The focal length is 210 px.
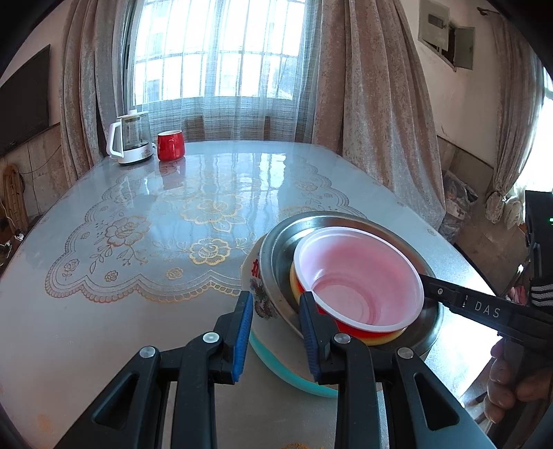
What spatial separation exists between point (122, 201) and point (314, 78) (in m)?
1.030

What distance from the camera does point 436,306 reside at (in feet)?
0.453

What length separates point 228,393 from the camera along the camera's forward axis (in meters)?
0.140

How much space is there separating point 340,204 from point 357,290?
274 mm

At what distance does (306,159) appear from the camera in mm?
663

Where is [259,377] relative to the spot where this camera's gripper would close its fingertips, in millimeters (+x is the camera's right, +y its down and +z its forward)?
(-13, 83, 25)

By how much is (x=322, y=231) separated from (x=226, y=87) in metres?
1.130

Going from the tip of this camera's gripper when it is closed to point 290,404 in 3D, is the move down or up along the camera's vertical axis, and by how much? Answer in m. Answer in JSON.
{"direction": "down", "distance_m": 0.101}

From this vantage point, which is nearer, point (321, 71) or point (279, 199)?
point (279, 199)

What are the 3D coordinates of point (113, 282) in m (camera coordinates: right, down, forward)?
(-0.202, 0.052, 0.207)

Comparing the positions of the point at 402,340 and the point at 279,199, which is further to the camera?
the point at 279,199

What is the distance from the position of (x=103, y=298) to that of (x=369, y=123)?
3.626 ft

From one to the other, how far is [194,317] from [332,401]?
155mm

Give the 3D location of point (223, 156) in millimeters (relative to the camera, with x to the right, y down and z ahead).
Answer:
(-161, -265, 611)

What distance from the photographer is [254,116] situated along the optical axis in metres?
0.983

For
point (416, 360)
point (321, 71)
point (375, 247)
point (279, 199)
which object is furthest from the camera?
point (321, 71)

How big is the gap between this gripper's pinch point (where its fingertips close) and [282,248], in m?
0.054

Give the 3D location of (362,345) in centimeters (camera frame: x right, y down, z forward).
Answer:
(3.4, 4.0, 7.0)

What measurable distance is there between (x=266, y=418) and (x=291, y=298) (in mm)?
106

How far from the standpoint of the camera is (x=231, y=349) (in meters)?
0.072

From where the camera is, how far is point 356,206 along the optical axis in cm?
42.7

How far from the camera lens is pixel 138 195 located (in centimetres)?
38.2

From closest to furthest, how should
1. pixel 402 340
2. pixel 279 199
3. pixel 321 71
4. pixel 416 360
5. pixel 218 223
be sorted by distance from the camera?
pixel 416 360 < pixel 402 340 < pixel 218 223 < pixel 279 199 < pixel 321 71

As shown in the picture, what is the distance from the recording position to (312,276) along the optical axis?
0.188 meters

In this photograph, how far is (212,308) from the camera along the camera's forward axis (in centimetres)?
20.7

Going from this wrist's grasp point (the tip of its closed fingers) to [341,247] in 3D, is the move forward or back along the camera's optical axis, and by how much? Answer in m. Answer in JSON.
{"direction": "forward", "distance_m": 0.063}
